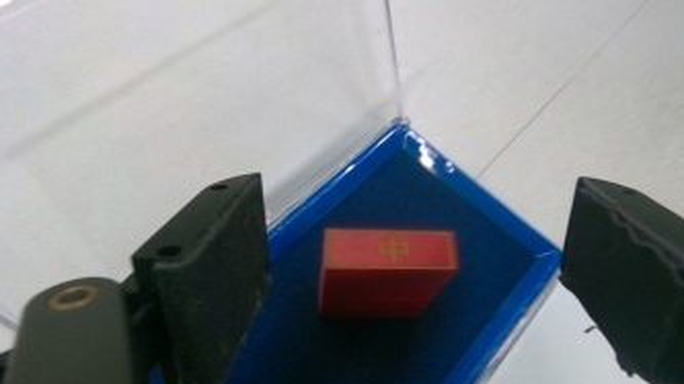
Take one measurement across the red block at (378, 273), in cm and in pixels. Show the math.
Actual size ≈ 3.3 cm
Edges: (321, 272), (453, 275)
Apparent size = sqrt((453 - 321)^2 + (275 - 272)^2) = 132 px
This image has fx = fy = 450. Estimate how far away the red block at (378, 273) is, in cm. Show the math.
Depth = focal length * actual size / apparent size = 450 * 3.3 / 132 = 11.2 cm
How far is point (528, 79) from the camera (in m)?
0.224
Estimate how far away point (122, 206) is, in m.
0.161
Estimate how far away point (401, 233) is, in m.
0.110
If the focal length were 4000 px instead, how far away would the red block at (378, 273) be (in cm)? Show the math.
Depth = focal length * actual size / apparent size = 4000 * 3.3 / 132 = 100.0 cm
